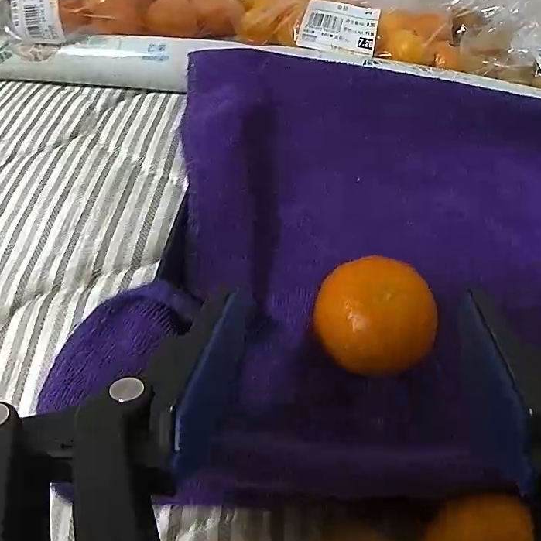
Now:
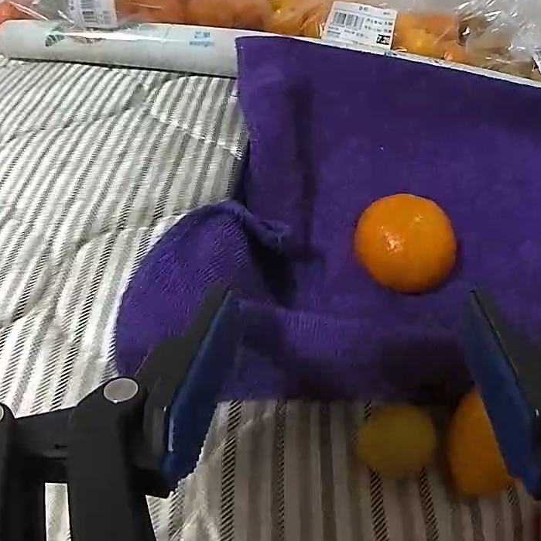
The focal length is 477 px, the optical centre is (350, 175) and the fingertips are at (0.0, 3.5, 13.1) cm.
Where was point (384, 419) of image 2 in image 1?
[341, 540]
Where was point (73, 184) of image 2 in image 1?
[10, 233]
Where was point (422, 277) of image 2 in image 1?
[393, 360]
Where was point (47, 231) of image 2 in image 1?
out of view
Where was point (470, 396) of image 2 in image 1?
[446, 507]
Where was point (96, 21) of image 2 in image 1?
[42, 36]
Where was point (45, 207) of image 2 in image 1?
out of view
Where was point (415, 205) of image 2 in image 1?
[386, 272]
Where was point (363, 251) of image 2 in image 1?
[323, 330]
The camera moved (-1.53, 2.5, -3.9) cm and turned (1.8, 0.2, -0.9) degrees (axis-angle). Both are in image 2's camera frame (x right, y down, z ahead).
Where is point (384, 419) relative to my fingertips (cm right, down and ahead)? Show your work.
In image 1: (341, 540)
Lens distortion: too large to triangulate
Depth ≈ 13.4 cm
Right of the camera ≈ 1.1 cm
Down from the camera ≈ 7.6 cm
Offset = (right, down, depth) - fingertips = (1.1, 7.6, 13.4) - (0.0, 3.5, 13.1) = (1.1, 4.1, 0.3) cm
Between the fingers? no
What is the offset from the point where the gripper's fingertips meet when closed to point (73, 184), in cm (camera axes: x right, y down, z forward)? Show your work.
In image 1: (10, 233)
Lens distortion: too large to triangulate
Depth ≈ 21.3 cm
Right of the camera ≈ -14.1 cm
Down from the camera ≈ 0.5 cm
Offset = (right, down, depth) - fingertips = (-14.1, 0.5, 21.3) - (0.0, 3.5, 13.1) = (-14.1, -3.0, 8.2) cm
Between the fingers? no
